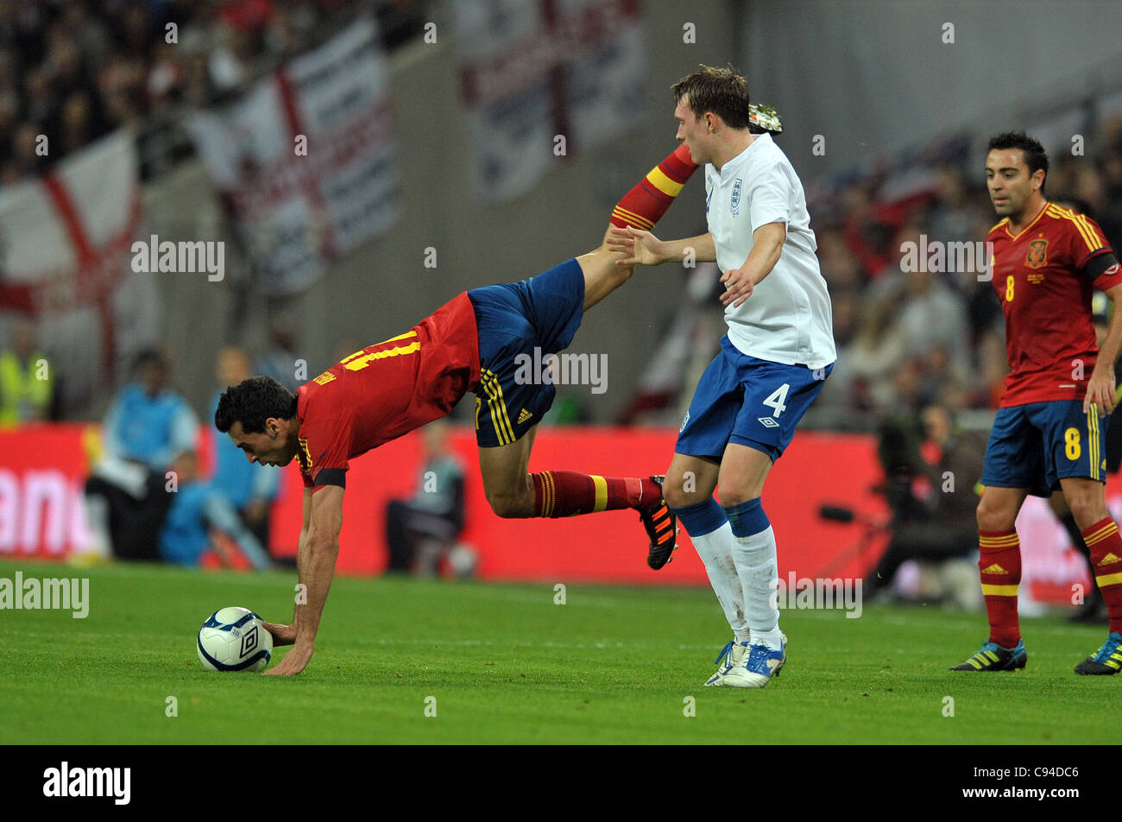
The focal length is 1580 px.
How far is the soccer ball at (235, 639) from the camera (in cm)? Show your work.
Endpoints: (196, 640), (273, 640)
Actual span ≈ 32.8 cm
Span in pixels = 273 − 196 = 77 px
Distance from the camera = focal length × actual span / span in pixels = 1580 × 32.8 / 77 = 673.0 cm
